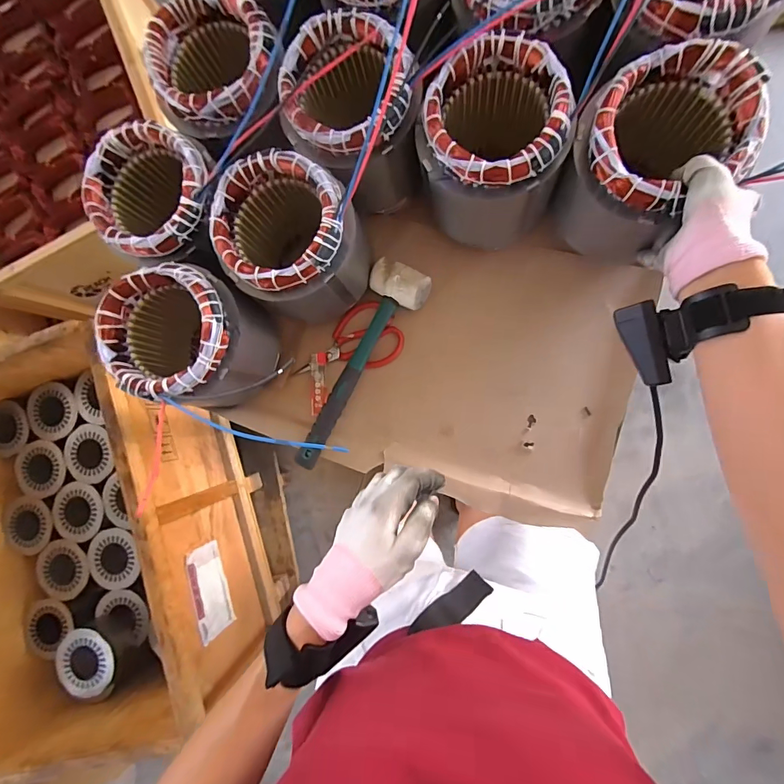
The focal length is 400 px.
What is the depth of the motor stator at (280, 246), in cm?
48.7
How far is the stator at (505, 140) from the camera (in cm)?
44.7
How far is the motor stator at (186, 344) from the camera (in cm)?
49.0
